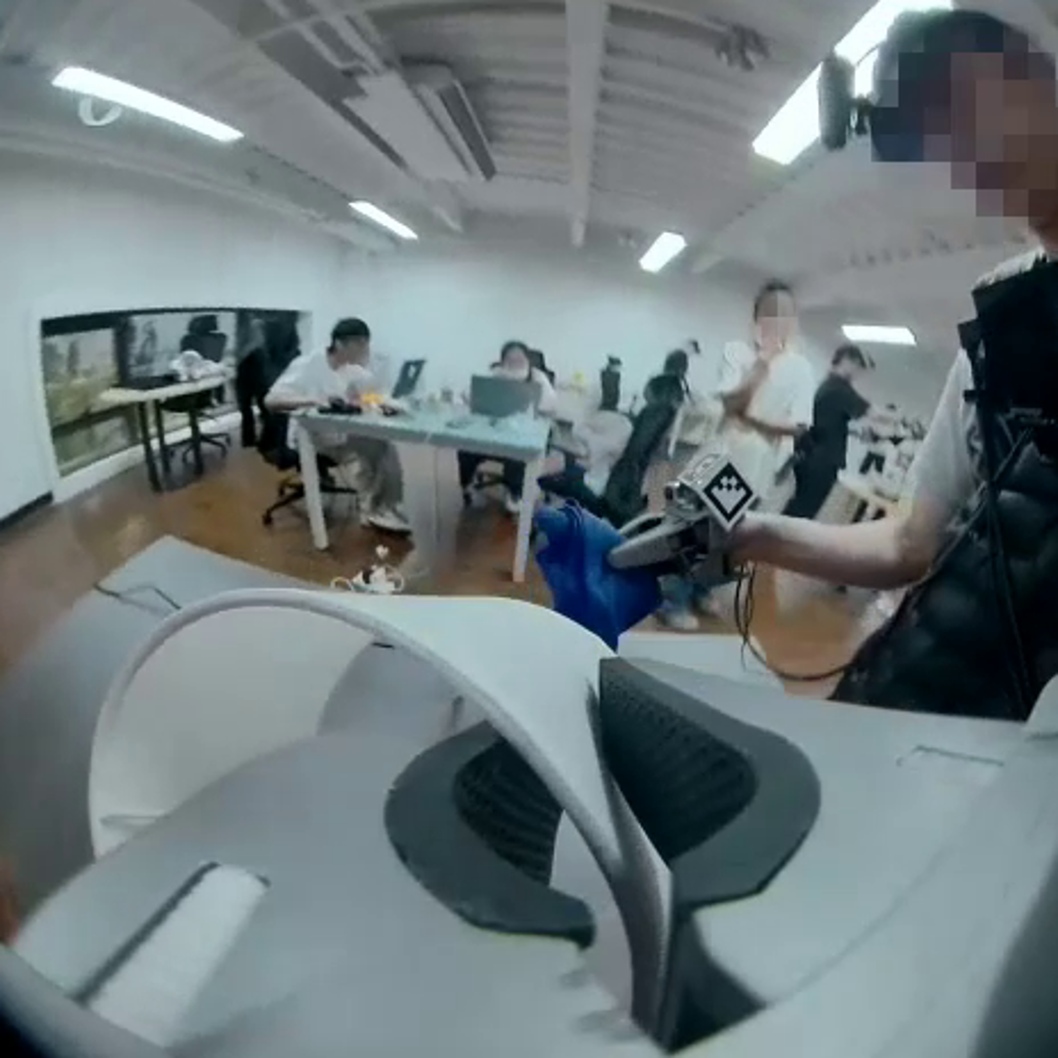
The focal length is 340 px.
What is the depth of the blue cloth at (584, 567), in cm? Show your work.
Actual size: about 17.8 cm
Edge pixels: (536, 512), (634, 623)
Apparent size = sqrt((634 - 536)^2 + (623 - 512)^2) = 148 px
Distance from the camera = focal length * actual size / apparent size = 340 * 17.8 / 148 = 40.9 cm
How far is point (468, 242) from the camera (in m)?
3.931
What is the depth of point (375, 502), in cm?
183.8
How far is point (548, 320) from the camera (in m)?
4.317
